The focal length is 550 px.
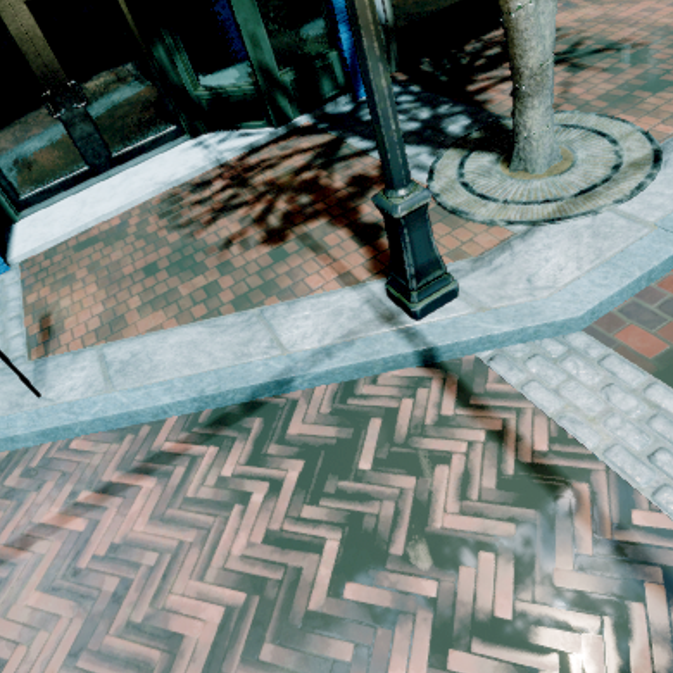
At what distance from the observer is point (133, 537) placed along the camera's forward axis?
3.32 meters

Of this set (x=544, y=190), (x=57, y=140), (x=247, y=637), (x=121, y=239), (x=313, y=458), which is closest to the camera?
(x=247, y=637)

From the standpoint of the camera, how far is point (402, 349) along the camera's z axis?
11.8 feet

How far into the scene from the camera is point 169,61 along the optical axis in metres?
6.41

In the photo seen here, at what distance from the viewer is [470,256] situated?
4121mm

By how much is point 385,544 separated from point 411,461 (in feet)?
1.59

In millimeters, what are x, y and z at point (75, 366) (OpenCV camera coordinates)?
(-2081, 220, 4379)

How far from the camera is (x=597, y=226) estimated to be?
12.9 feet

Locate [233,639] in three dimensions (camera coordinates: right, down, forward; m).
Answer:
(-0.50, 1.44, 2.79)

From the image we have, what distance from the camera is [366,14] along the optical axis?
257cm

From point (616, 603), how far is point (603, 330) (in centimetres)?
160

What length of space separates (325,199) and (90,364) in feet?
8.41

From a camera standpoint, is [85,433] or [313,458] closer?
[313,458]

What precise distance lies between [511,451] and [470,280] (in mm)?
1303

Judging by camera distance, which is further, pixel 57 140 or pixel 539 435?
pixel 57 140

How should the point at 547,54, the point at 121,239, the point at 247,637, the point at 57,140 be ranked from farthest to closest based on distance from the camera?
the point at 57,140
the point at 121,239
the point at 547,54
the point at 247,637

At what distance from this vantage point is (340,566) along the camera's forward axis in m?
2.90

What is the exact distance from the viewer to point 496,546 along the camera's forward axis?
9.10 ft

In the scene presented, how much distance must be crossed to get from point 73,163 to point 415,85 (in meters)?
4.40

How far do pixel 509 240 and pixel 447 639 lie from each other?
2670 millimetres

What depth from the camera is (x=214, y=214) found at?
221 inches

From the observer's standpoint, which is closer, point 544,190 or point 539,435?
point 539,435

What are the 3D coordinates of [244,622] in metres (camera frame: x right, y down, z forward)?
(-0.46, 1.38, 2.83)
